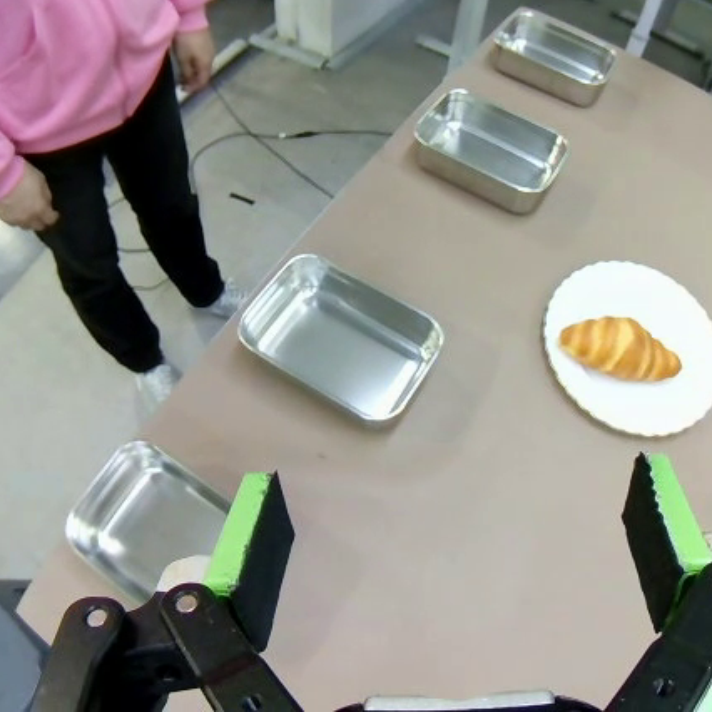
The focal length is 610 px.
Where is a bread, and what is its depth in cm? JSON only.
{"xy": [619, 346], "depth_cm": 62.3}
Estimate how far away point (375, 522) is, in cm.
55.1
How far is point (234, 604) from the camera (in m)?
0.099
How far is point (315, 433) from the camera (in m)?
0.590
